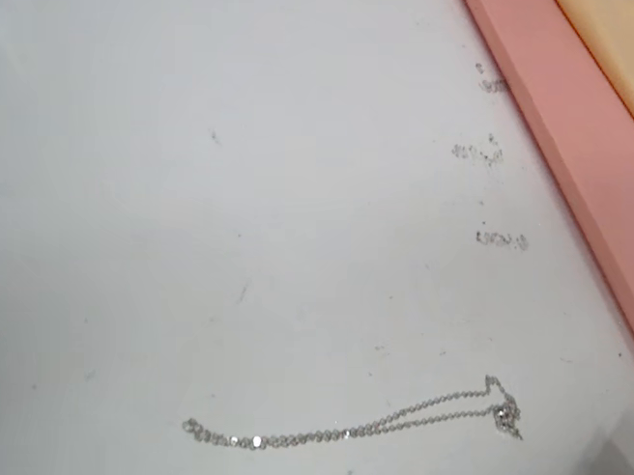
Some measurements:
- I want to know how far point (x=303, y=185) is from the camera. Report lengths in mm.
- It's about 289mm away.
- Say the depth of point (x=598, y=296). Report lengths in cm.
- The camera is 36.0cm from point (x=598, y=296).
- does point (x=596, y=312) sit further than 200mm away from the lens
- yes
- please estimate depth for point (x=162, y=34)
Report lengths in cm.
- It's 29.3cm away.
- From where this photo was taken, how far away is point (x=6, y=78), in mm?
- Somewhere near 243mm.
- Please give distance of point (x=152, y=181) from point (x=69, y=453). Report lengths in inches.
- Roughly 4.0in.
